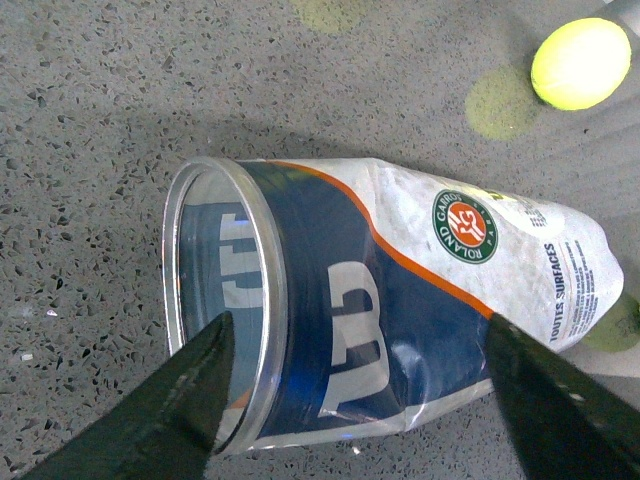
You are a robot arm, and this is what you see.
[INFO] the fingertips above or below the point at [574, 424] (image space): above
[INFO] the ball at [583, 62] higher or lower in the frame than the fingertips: higher
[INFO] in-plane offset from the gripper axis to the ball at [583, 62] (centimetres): right 18 / up 4
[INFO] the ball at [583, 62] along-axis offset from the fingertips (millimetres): 239
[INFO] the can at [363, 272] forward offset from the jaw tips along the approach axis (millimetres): 15
